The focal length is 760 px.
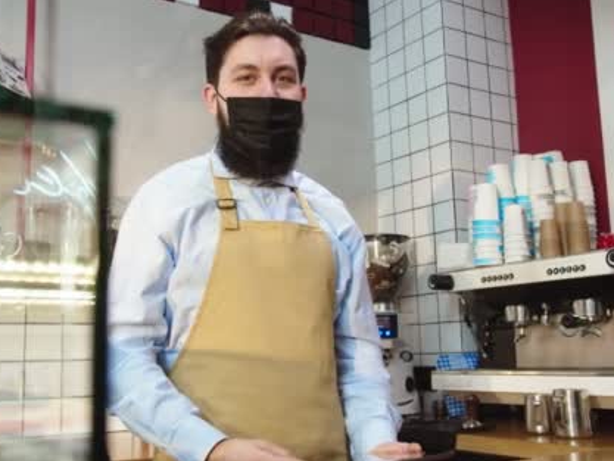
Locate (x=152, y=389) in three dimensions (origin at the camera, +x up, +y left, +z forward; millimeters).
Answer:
(-261, 254, 1243)

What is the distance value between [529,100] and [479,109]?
0.27 m

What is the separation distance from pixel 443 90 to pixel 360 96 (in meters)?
0.48

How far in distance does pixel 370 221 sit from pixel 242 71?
2.11 m

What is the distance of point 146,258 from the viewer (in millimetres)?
1353

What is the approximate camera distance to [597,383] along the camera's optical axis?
2.32 metres

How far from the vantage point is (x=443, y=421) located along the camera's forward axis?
2.80 metres

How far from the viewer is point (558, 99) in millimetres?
3373

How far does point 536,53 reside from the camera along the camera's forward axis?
3.51 metres

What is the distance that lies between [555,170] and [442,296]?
2.34ft

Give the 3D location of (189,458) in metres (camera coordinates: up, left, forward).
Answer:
(-0.37, 0.19, 1.22)

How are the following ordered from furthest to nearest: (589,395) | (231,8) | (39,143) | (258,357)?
1. (231,8)
2. (589,395)
3. (258,357)
4. (39,143)

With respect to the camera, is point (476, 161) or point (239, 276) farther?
point (476, 161)

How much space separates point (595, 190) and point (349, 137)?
3.63 feet

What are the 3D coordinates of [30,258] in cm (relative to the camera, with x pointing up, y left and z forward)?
(-2, 24, 64)

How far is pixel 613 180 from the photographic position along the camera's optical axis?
3062 millimetres

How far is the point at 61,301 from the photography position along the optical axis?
62cm

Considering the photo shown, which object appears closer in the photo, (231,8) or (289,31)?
(289,31)

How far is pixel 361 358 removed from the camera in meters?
1.52

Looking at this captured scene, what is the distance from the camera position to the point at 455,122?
3324 mm

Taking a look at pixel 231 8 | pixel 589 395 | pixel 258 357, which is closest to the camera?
pixel 258 357

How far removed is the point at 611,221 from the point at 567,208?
41 centimetres
